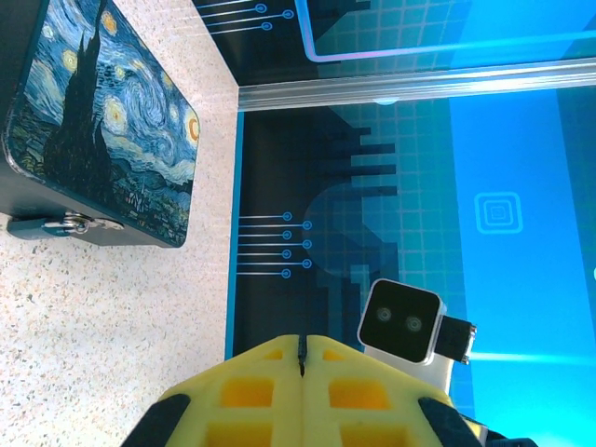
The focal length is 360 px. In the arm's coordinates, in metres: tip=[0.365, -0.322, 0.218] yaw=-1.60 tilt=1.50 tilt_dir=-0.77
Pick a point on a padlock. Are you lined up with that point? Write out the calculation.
Padlock: pixel (63, 223)
Going straight down, the gripper lands: left of the image
Error right in the image ≈ 0.094 m
Error up in the image ≈ 0.078 m
Image right, in the arm's axes = (cos(yaw), sin(yaw)) = (cos(-1.60), sin(-1.60)) = (-0.029, -1.000)
Image up, in the arm's axes = (-sin(yaw), cos(yaw)) = (1.000, -0.029)
Move = error right * image right + error up * image up = 0.094 * (-0.029, -1.000) + 0.078 * (1.000, -0.029) = (0.075, -0.096) m
Goal = tip + move = (0.365, -0.322) + (0.075, -0.096) = (0.440, -0.418) m
Length of the move = sqrt(0.075^2 + (-0.096)^2) = 0.122 m
Lined up (within 0.02 m)? 0.122 >= 0.02, so no
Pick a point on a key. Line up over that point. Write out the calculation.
Key: pixel (301, 352)
Going straight down, the gripper lands: left of the image
Error right in the image ≈ -0.015 m, after correcting for the viewing angle (in raw pixels, the point is right of the landing spot)
Error up in the image ≈ 0.001 m
Image right, in the arm's axes = (cos(yaw), sin(yaw)) = (cos(-1.60), sin(-1.60)) = (-0.029, -1.000)
Image up, in the arm's axes = (-sin(yaw), cos(yaw)) = (1.000, -0.029)
Move = error right * image right + error up * image up = -0.015 * (-0.029, -1.000) + 0.001 * (1.000, -0.029) = (0.001, 0.015) m
Goal = tip + move = (0.365, -0.322) + (0.001, 0.015) = (0.366, -0.307) m
Length of the move = sqrt(0.001^2 + 0.015^2) = 0.015 m
Lined up before moving (within 0.02 m)? 0.015 < 0.02, so yes
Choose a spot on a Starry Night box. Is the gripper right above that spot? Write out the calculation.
Starry Night box: pixel (103, 121)
Going straight down, the gripper lands: left of the image
Error right in the image ≈ 0.062 m
Error up in the image ≈ 0.129 m
Image right, in the arm's axes = (cos(yaw), sin(yaw)) = (cos(-1.60), sin(-1.60)) = (-0.029, -1.000)
Image up, in the arm's axes = (-sin(yaw), cos(yaw)) = (1.000, -0.029)
Move = error right * image right + error up * image up = 0.062 * (-0.029, -1.000) + 0.129 * (1.000, -0.029) = (0.127, -0.066) m
Goal = tip + move = (0.365, -0.322) + (0.127, -0.066) = (0.492, -0.388) m
Length of the move = sqrt(0.127^2 + (-0.066)^2) = 0.143 m
Lined up (within 0.02 m)? 0.143 >= 0.02, so no
